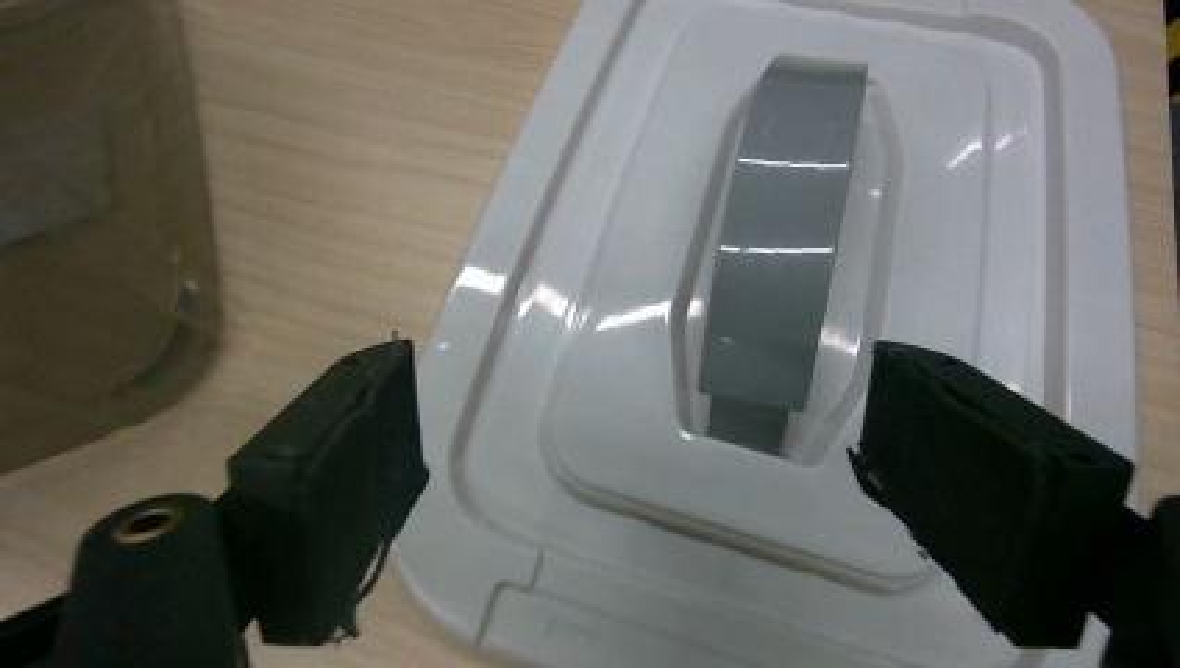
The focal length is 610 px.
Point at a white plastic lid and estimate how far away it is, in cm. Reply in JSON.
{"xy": [975, 179], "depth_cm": 18.2}
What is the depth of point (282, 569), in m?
0.064
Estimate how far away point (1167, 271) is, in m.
0.167
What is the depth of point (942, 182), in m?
0.183
